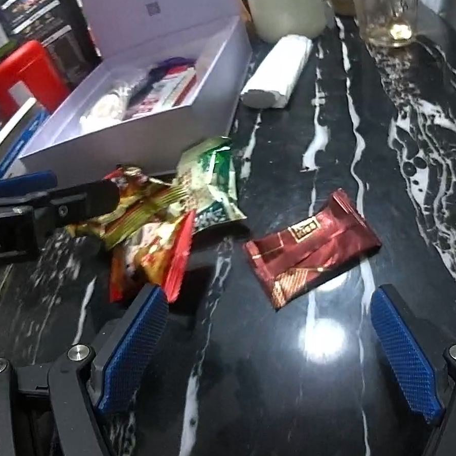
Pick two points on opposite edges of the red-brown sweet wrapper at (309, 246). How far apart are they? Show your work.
Real span ~ 6.7 cm
Edge pixels: (258, 278), (360, 215)
Span in pixels = sqrt((360 - 258)**2 + (278 - 215)**2) = 120 px
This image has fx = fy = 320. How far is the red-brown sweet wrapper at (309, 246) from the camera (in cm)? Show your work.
Depth = focal length * real span / span in pixels = 320 * 6.7 / 120 = 17.9 cm
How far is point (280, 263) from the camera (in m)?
0.167
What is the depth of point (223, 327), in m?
0.158
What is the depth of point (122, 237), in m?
0.169
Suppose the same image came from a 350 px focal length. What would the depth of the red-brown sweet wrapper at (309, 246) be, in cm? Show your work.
Depth = focal length * real span / span in pixels = 350 * 6.7 / 120 = 19.5 cm
